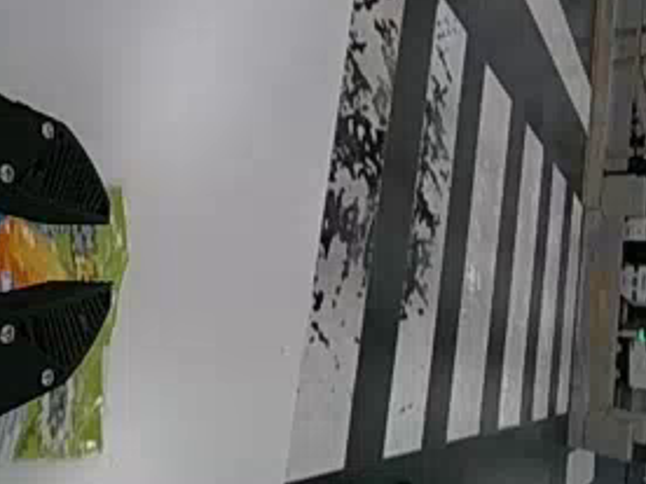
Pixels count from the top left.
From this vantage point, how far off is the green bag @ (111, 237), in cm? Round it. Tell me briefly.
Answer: In camera coordinates, the green bag @ (111, 237) has a depth of 30 cm.
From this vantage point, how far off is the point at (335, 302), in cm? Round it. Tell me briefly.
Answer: In camera coordinates, the point at (335, 302) has a depth of 193 cm.
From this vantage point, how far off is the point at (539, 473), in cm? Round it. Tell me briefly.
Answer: In camera coordinates, the point at (539, 473) has a depth of 470 cm.
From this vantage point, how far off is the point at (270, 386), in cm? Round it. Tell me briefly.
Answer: In camera coordinates, the point at (270, 386) has a depth of 47 cm.
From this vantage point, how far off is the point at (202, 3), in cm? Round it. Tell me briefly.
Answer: In camera coordinates, the point at (202, 3) has a depth of 40 cm.
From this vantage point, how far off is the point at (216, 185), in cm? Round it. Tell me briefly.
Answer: In camera coordinates, the point at (216, 185) has a depth of 41 cm.
